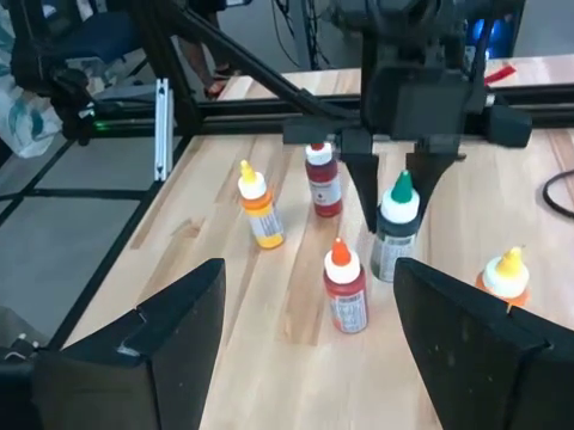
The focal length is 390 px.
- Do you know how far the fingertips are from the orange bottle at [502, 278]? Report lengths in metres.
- About 0.215 meters.
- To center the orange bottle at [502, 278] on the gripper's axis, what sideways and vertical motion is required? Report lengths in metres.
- Right 0.142 meters and down 0.082 meters.
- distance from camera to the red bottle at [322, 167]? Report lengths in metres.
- About 0.419 meters.
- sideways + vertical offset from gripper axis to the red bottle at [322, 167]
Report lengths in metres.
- Right 0.032 meters and down 0.047 meters.
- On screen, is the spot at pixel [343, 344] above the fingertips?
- No.
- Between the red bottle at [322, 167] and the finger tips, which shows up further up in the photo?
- The red bottle at [322, 167].
